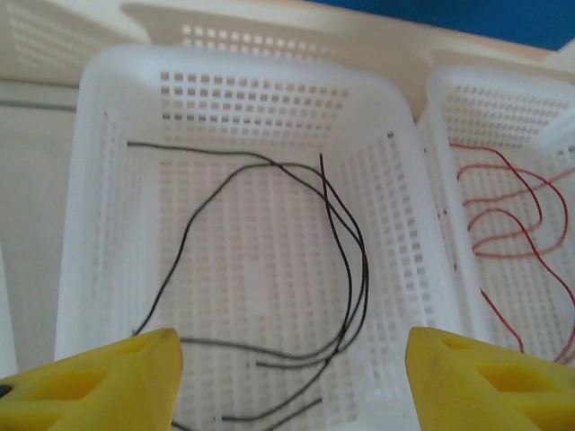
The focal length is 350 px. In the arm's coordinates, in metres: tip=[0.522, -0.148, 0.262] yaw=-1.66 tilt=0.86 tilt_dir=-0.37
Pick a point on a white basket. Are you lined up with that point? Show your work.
White basket: pixel (519, 116)
Going straight down, the gripper lands at: (210, 348)
Error right in the image ≈ 0.335 m
Error up in the image ≈ 0.256 m
Image right, in the arm's axes = (cos(yaw), sin(yaw)) = (cos(-1.66), sin(-1.66)) = (-0.089, -0.996)
Image up, in the arm's axes = (-sin(yaw), cos(yaw)) = (0.996, -0.089)
Move = error right · image right + error up · image up = 0.335 · (-0.089, -0.996) + 0.256 · (0.996, -0.089) = (0.225, -0.356) m
New position = tip + move = (0.522, -0.148) + (0.225, -0.356) = (0.747, -0.504) m
Distance to move = √(0.225² + (-0.356)²) = 0.421 m
Lined up (within 0.02 m)? 0.421 ≥ 0.02, so no
